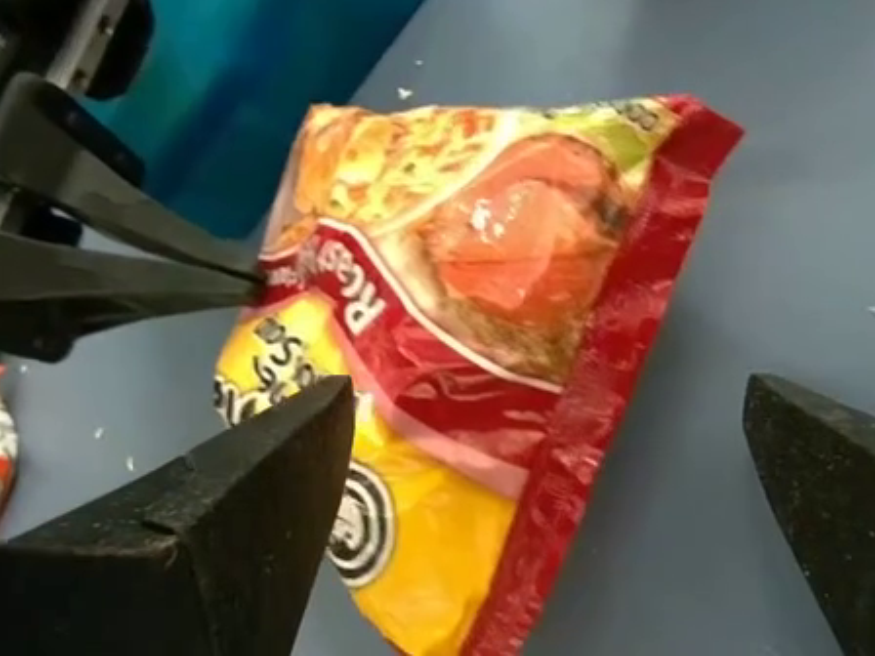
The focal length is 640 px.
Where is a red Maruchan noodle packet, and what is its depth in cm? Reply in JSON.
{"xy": [479, 237], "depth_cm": 12.1}
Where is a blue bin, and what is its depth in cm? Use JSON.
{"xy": [280, 22], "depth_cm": 21.5}
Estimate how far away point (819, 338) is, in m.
0.123
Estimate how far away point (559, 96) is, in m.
0.192
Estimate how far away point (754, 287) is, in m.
0.135
